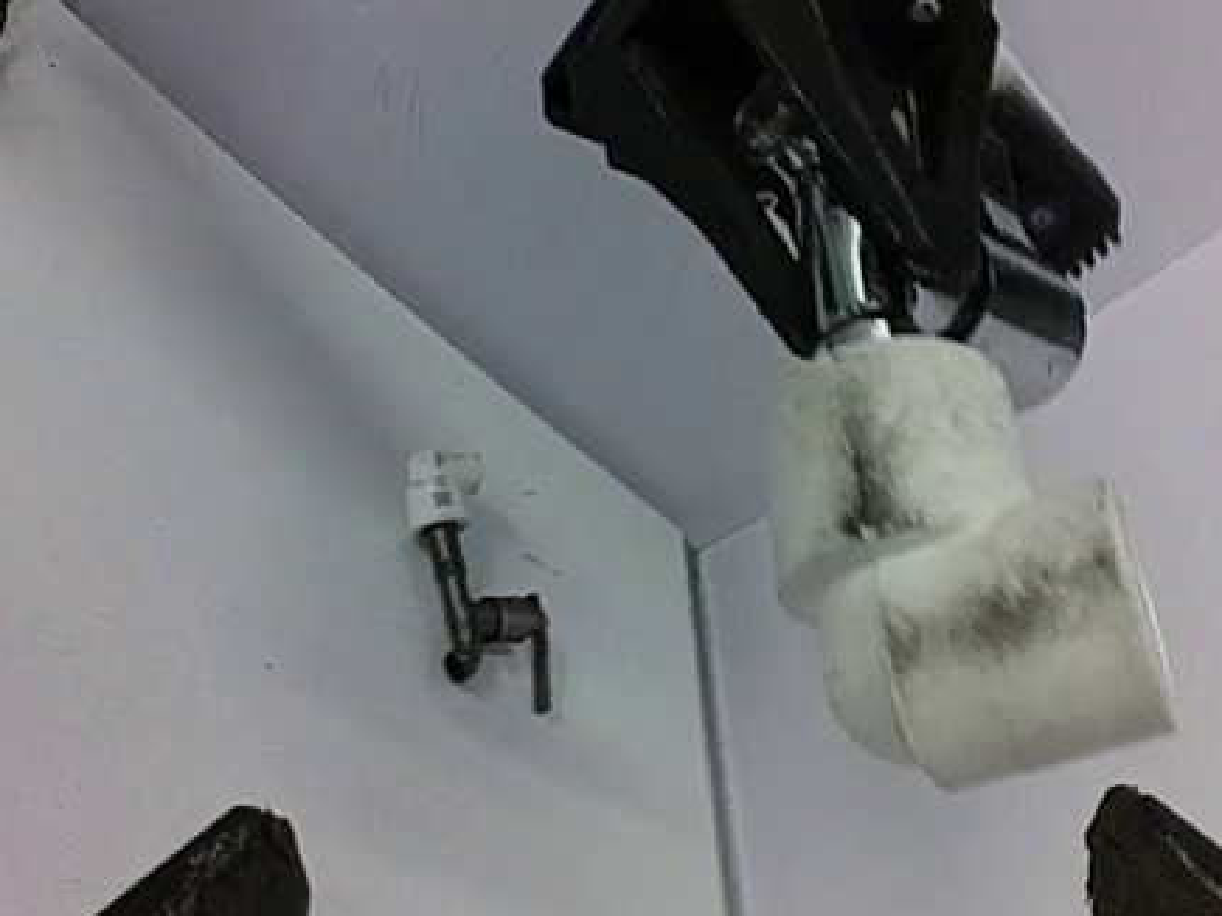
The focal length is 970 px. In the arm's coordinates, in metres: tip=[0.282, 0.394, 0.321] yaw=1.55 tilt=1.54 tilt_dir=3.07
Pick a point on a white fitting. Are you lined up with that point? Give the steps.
White fitting: at (981, 613)
Where the gripper would land, going straight down: below the image
Offset right in the image ~ 0.006 m
Offset up in the image ~ 0.022 m
Image right, in the arm's axes = (cos(yaw), sin(yaw)) = (cos(1.55), sin(1.55)) = (0.021, 1.000)
Image up, in the arm's axes = (-sin(yaw), cos(yaw)) = (-1.000, 0.021)
Move = offset right * image right + offset up * image up = 0.006 * (0.021, 1.000) + 0.022 * (-1.000, 0.021) = (-0.022, 0.006) m
Target = tip + move = (0.282, 0.394) + (-0.022, 0.006) = (0.260, 0.400) m
Distance to move = sqrt((-0.022)**2 + 0.006**2) = 0.023 m
Lined up (within 0.02 m)? 0.023 >= 0.02, so no
